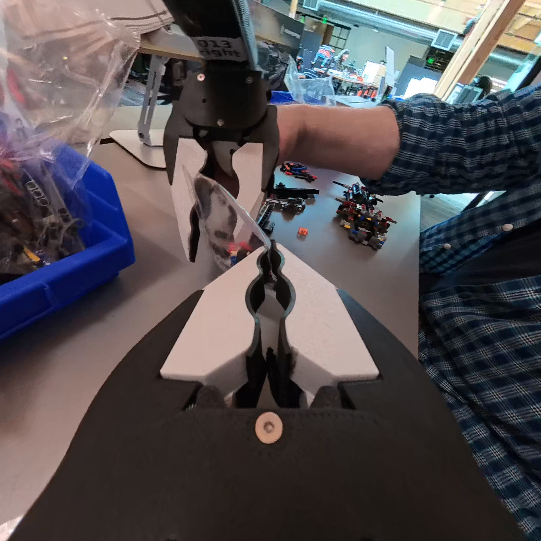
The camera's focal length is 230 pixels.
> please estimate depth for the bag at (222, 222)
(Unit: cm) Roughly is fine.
I'd say 15 cm.
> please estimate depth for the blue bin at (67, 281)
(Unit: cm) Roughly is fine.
I'd say 16 cm.
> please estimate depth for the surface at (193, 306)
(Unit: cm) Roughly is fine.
I'd say 9 cm.
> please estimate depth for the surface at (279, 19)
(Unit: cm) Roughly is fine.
I'd say 64 cm.
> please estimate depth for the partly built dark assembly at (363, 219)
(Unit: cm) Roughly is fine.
I'd say 40 cm.
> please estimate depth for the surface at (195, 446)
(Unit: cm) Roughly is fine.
I'd say 5 cm.
